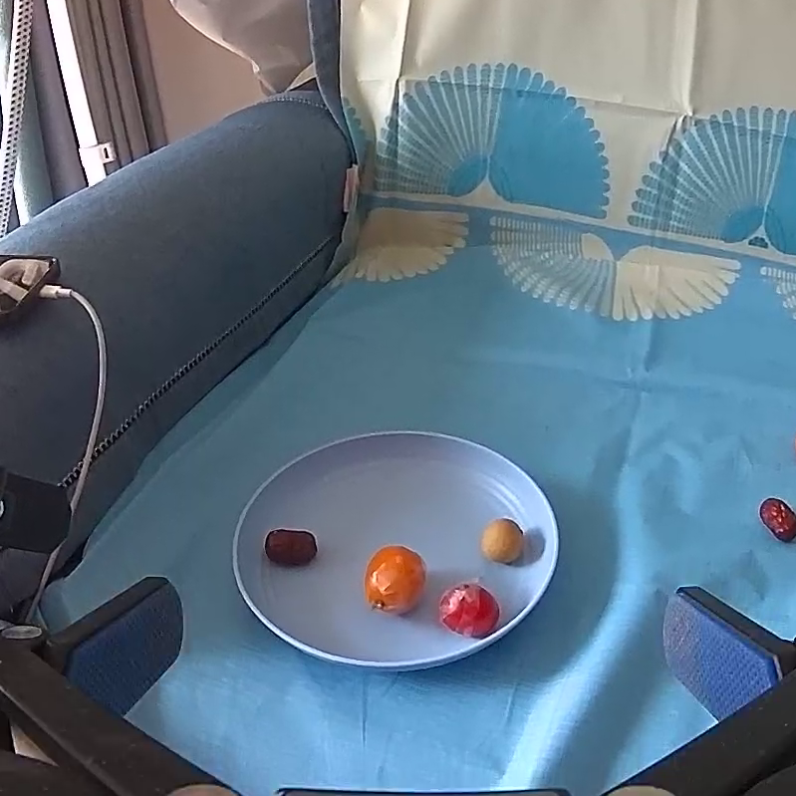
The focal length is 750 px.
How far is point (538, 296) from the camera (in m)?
0.71
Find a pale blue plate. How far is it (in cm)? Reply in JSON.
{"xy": [330, 483], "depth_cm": 50.2}
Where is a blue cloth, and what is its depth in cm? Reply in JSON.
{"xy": [630, 723], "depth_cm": 35.1}
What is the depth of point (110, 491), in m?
0.49
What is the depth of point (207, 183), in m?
0.63
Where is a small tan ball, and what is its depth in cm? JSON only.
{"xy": [503, 540], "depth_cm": 44.1}
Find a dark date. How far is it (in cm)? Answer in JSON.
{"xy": [778, 518], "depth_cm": 44.4}
